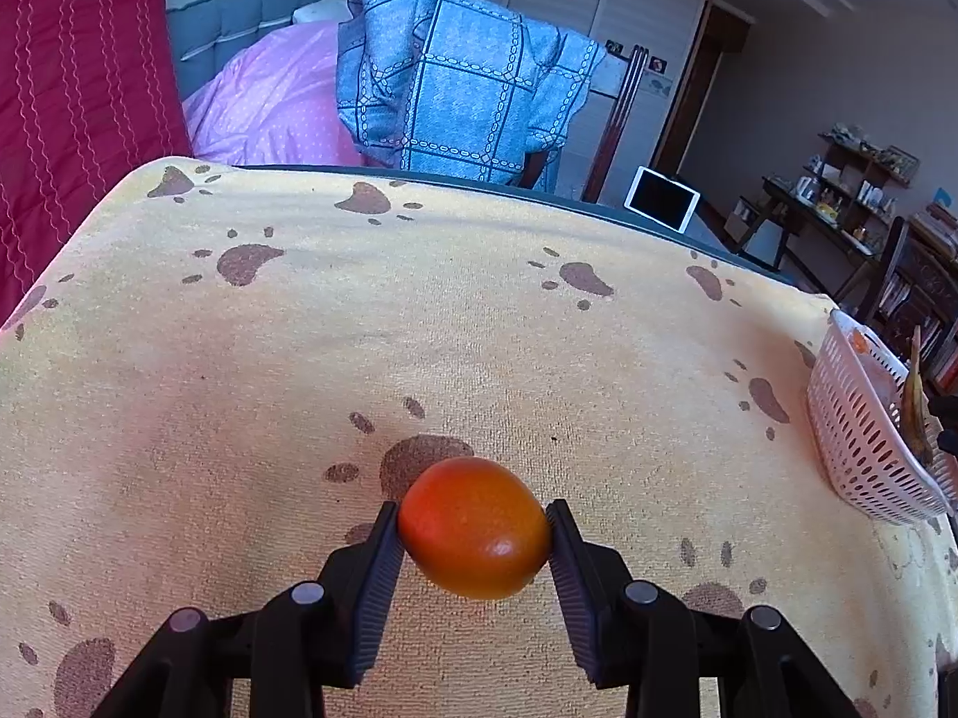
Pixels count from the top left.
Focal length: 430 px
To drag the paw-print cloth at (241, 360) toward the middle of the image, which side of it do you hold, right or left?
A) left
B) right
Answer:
B) right
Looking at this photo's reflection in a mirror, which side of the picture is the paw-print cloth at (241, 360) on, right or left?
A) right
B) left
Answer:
A) right
